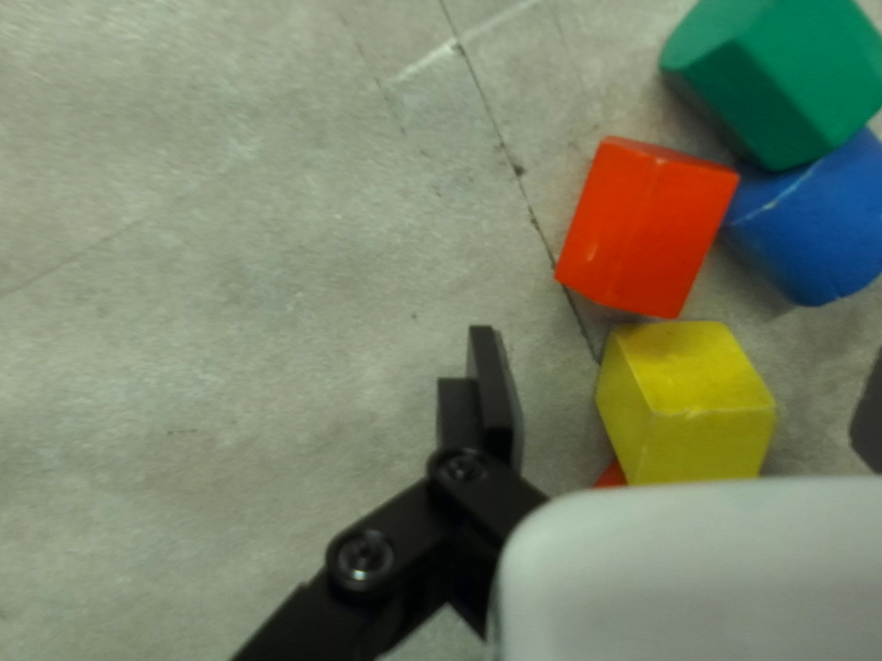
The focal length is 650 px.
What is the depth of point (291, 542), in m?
0.252
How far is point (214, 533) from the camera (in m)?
0.249
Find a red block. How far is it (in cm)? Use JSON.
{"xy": [647, 228], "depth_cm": 16.6}
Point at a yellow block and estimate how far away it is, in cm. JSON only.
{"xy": [688, 398], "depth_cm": 19.1}
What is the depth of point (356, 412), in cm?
22.8
